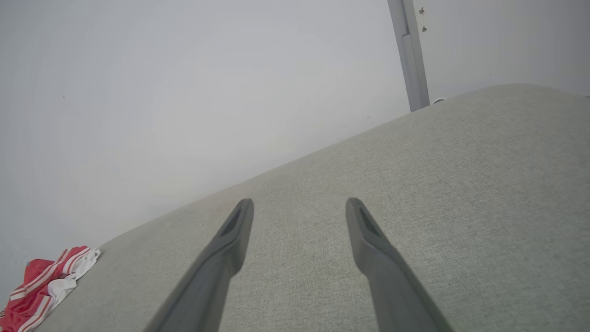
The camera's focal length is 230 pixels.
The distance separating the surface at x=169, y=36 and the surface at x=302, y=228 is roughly 48cm.
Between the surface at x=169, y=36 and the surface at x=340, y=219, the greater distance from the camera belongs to the surface at x=169, y=36.
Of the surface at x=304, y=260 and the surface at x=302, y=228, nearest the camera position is the surface at x=304, y=260.
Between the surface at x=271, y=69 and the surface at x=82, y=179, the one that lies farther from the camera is the surface at x=82, y=179.
